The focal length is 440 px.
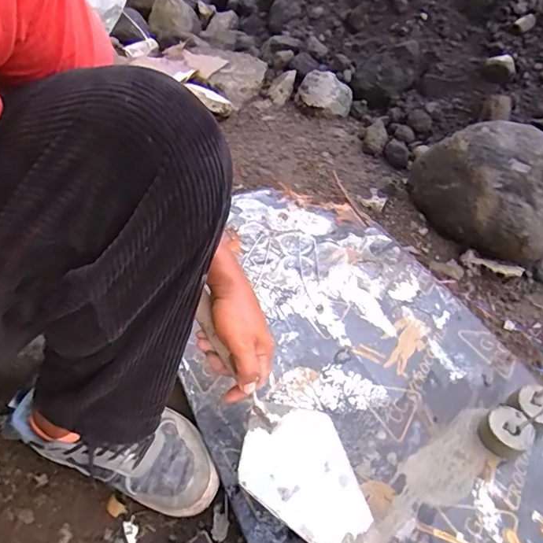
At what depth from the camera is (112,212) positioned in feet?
0.909

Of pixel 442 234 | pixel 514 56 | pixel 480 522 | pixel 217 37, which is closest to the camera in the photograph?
pixel 480 522

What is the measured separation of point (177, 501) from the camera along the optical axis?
0.515 m

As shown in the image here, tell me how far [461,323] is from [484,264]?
0.180 m

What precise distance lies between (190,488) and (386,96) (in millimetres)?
997

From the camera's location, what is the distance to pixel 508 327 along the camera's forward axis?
0.766 meters

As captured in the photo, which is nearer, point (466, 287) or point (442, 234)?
point (466, 287)

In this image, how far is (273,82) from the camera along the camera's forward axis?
1180 millimetres

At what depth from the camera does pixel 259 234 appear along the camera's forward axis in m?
0.786

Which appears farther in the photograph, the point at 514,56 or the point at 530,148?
the point at 514,56

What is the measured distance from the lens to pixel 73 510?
1.809ft

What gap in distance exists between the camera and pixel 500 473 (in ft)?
1.837

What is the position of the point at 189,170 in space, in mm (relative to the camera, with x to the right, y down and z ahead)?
(-54, -66, 286)

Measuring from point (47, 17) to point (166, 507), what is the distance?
1.642 ft

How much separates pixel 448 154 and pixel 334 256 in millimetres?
304

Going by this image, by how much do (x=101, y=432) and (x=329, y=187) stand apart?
656mm

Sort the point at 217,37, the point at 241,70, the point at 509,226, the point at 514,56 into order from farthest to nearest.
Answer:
1. the point at 217,37
2. the point at 241,70
3. the point at 514,56
4. the point at 509,226

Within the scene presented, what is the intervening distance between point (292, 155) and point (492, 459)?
694 millimetres

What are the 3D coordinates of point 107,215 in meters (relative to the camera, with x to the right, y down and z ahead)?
(-0.105, -0.036, 0.278)

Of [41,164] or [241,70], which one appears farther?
[241,70]

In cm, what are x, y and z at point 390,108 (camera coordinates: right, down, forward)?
(29.9, -41.2, 111.4)

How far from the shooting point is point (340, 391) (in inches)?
24.28

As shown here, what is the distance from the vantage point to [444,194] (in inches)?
33.72
